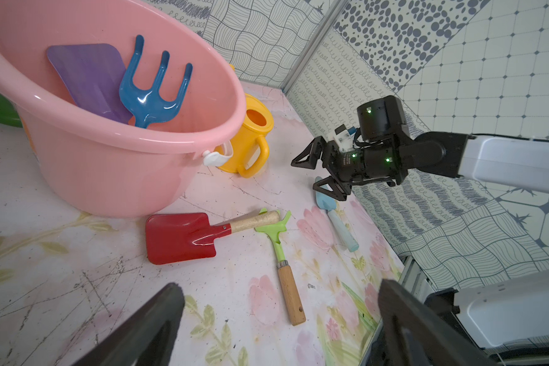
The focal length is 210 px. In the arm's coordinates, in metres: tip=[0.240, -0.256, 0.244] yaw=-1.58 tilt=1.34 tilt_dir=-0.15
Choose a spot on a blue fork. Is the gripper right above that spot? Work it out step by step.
Blue fork: pixel (151, 96)
Where the gripper would land: (173, 365)
Offset right in the image ≈ -0.141 m
Offset up in the image ≈ 0.236 m
Image right, in the arm's axes = (cos(yaw), sin(yaw)) = (cos(-1.58), sin(-1.58)) = (-0.009, -1.000)
Image up, in the arm's axes = (-sin(yaw), cos(yaw)) = (1.000, -0.009)
Move = offset right × image right + offset up × image up = -0.141 × (-0.009, -1.000) + 0.236 × (1.000, -0.009) = (0.237, 0.139) m
Target = tip + move = (0.240, -0.256) + (0.237, 0.139) = (0.477, -0.117) m
Length of the move = √(0.237² + 0.139²) = 0.275 m
Lined up (within 0.02 m)? 0.275 ≥ 0.02, so no
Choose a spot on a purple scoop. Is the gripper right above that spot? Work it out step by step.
Purple scoop: pixel (87, 77)
Where the gripper would land: (173, 365)
Offset right in the image ≈ -0.203 m
Offset up in the image ≈ 0.215 m
Image right, in the arm's axes = (cos(yaw), sin(yaw)) = (cos(-1.58), sin(-1.58)) = (-0.009, -1.000)
Image up, in the arm's axes = (-sin(yaw), cos(yaw)) = (1.000, -0.009)
Move = offset right × image right + offset up × image up = -0.203 × (-0.009, -1.000) + 0.215 × (1.000, -0.009) = (0.217, 0.201) m
Target = tip + move = (0.240, -0.256) + (0.217, 0.201) = (0.457, -0.055) m
Length of the move = √(0.217² + 0.201²) = 0.296 m
Lined up (within 0.02 m)? 0.296 ≥ 0.02, so no
